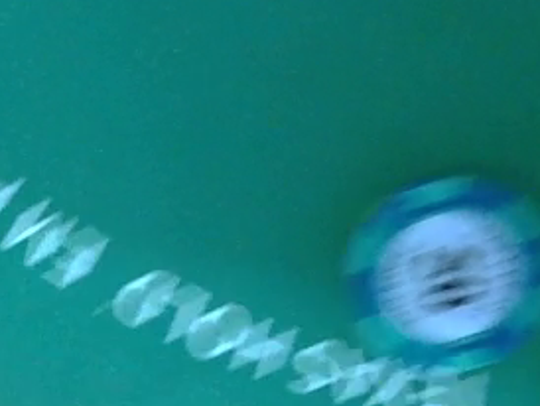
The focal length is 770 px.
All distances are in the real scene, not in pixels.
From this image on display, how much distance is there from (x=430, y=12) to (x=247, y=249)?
0.07 meters

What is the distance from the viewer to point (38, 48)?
7.06 inches

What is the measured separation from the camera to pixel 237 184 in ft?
0.58

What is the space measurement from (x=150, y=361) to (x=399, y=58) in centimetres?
8.9

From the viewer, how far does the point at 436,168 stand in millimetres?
173

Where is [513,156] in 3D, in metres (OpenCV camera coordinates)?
(0.054, -0.010, 0.172)

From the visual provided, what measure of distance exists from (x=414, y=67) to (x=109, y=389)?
101 mm

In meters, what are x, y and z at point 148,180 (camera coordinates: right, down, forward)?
(-0.027, -0.005, 0.178)

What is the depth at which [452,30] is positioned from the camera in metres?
0.17

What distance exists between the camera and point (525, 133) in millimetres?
172

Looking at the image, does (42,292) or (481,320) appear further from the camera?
(42,292)

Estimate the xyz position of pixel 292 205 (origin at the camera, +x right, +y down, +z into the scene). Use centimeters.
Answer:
(0.5, 0.1, 17.5)

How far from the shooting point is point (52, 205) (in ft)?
0.59

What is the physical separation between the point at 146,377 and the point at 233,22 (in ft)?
0.27

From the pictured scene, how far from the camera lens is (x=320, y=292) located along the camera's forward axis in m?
0.17

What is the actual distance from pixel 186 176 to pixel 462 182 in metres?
0.06

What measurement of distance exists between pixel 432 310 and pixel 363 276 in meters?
0.02

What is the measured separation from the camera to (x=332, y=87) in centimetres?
17.5

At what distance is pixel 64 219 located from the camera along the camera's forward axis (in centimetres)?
17.9

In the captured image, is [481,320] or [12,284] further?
[12,284]
